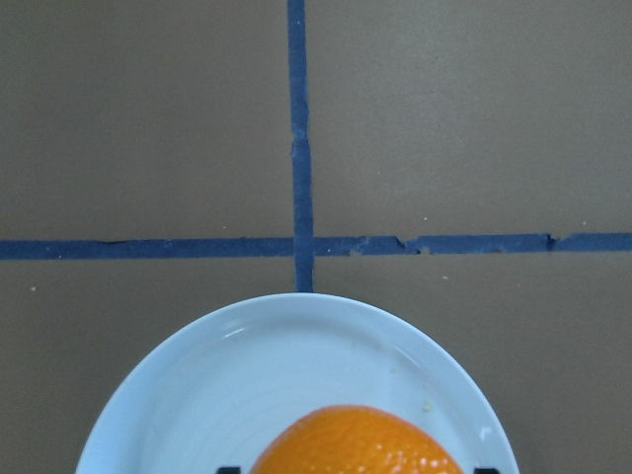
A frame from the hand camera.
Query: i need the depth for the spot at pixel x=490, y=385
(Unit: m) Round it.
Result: 0.22 meters.
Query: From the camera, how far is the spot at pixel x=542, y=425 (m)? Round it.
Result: 0.22 meters.
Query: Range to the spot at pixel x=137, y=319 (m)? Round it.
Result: 0.22 meters.
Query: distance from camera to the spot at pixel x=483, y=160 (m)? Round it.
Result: 0.24 meters.
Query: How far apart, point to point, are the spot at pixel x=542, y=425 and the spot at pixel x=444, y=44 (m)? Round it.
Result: 0.20 meters.
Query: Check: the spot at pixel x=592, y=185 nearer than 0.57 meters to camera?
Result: Yes.
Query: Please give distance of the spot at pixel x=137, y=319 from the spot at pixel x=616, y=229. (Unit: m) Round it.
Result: 0.25 meters.
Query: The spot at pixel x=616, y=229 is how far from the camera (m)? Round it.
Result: 0.24 meters.
